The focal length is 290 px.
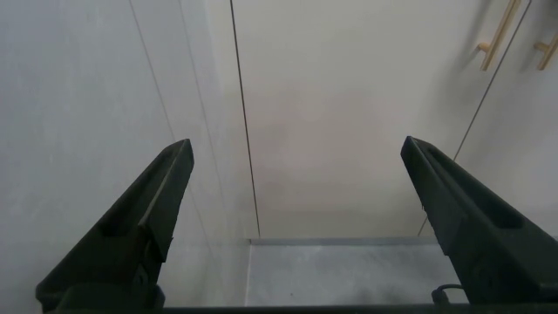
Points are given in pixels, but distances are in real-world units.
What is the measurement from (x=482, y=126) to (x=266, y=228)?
481 mm

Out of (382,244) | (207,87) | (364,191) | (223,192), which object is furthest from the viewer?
(382,244)

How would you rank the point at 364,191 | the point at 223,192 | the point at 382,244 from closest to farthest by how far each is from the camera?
1. the point at 223,192
2. the point at 364,191
3. the point at 382,244

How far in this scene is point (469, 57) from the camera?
410 millimetres

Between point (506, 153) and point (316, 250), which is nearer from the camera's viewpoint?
point (506, 153)

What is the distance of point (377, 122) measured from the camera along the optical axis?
48.2cm

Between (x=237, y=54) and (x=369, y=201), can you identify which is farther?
(x=369, y=201)

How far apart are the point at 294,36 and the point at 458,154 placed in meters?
0.388

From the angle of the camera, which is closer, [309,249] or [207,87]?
[207,87]

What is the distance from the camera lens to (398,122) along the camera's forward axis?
0.484 meters

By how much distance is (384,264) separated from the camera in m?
0.762

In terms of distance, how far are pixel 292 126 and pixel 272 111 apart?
1.78 inches

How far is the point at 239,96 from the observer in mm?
439

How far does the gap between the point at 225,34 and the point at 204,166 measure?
178mm

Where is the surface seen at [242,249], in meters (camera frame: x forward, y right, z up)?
(0.667, -0.080, -0.209)

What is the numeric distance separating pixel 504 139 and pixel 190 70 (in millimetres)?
554

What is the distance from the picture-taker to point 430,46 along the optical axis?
39.8 centimetres

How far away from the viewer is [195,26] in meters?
0.314

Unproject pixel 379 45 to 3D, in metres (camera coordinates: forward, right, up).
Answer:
(0.396, 0.144, 0.162)

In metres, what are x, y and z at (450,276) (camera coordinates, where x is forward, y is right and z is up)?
(0.733, 0.454, -0.304)

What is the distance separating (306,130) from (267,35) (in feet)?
0.562

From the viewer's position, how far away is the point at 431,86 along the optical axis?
0.441m

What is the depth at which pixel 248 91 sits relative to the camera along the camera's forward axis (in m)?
0.435
